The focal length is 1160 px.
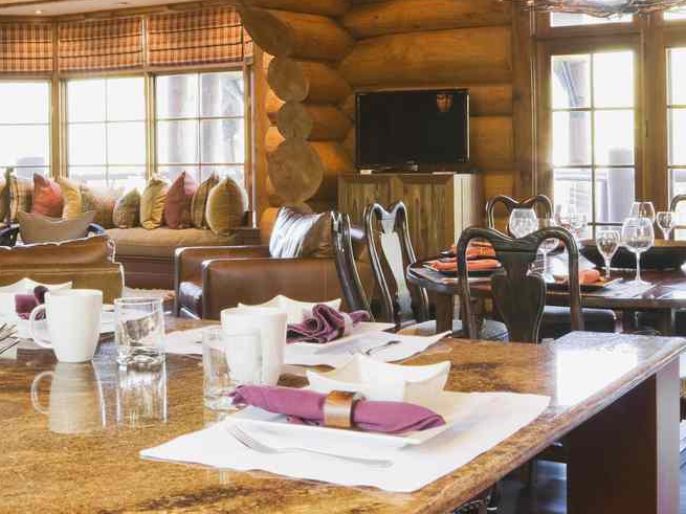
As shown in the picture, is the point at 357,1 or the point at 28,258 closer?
the point at 28,258

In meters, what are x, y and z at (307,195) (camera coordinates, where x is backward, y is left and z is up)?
(-8.48, 0.26, 0.45)

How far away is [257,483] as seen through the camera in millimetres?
1151

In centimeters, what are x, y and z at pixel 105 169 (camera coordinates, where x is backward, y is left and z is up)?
(-1132, 235, 87)

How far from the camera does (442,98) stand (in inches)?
335

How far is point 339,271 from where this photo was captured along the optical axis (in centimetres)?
463

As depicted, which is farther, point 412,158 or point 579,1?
point 412,158

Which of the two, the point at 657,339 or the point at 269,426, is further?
the point at 657,339

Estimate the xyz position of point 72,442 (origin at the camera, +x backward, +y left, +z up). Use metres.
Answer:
(-1.30, 0.31, -0.21)

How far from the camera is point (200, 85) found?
426 inches

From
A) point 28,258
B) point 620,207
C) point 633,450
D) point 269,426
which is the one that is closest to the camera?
point 269,426

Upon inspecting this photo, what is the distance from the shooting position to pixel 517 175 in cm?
852

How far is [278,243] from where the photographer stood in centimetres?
669

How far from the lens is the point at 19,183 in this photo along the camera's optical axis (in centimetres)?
1060

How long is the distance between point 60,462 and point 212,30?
9.68m

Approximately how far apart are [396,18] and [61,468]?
25.7 feet

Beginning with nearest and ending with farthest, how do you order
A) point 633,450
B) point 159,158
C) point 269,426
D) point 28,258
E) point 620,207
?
point 269,426 < point 633,450 < point 28,258 < point 620,207 < point 159,158

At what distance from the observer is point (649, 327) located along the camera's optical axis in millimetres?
5443

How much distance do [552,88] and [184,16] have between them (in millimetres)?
3830

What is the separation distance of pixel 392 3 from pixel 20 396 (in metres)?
7.53

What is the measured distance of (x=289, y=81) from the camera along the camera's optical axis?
27.5 feet

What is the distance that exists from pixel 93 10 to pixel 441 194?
456cm

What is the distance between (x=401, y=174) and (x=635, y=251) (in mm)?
3966
